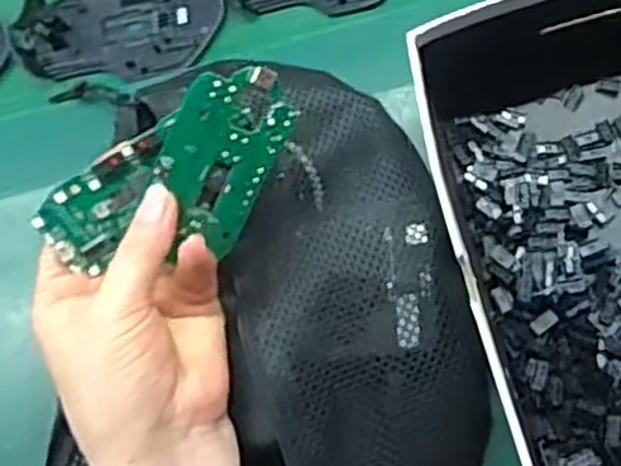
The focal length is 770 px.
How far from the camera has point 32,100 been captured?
0.52 metres

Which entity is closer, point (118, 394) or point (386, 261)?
point (118, 394)

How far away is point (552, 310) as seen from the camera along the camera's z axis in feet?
1.27

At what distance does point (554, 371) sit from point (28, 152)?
32.4cm

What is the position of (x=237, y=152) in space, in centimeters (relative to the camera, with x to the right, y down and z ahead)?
(-3.0, -3.8, 37.8)

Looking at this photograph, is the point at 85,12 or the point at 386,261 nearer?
the point at 386,261

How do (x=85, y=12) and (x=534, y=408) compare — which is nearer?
(x=534, y=408)

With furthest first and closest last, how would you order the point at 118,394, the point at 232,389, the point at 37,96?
1. the point at 37,96
2. the point at 232,389
3. the point at 118,394

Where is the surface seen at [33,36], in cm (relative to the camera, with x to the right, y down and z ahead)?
(-15.9, -12.2, 52.5)

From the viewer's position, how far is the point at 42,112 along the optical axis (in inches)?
20.11

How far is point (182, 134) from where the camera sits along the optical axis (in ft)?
1.24

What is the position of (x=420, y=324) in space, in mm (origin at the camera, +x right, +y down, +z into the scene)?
(55, 45, 388)

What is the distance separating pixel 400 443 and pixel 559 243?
12.6cm

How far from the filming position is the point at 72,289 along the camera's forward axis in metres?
0.39

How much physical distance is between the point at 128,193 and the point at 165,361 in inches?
3.10

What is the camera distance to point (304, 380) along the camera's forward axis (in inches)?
14.94

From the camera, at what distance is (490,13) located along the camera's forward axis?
0.36 metres

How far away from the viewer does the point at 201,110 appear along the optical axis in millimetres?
371

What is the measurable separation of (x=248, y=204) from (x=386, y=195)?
69mm

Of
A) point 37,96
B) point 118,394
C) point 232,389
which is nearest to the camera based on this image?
point 118,394

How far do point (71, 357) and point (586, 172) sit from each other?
0.26 m

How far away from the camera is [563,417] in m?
0.37

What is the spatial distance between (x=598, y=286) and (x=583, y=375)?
4.7 centimetres
